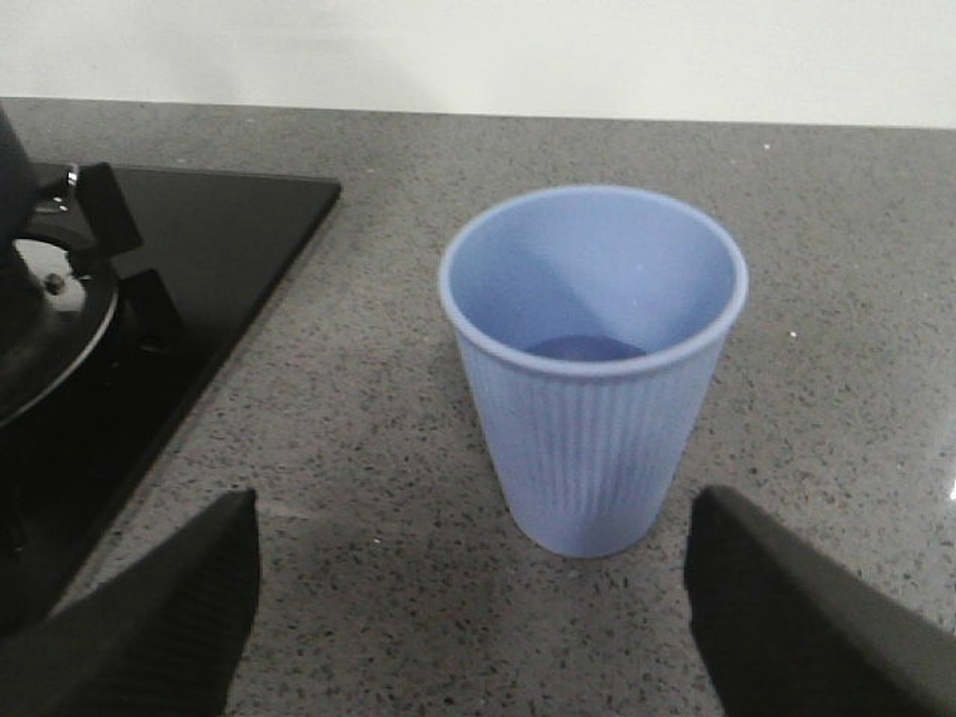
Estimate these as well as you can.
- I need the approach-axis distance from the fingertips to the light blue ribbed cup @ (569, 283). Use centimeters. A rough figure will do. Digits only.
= 14
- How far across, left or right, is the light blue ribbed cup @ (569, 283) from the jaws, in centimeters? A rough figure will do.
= right 3
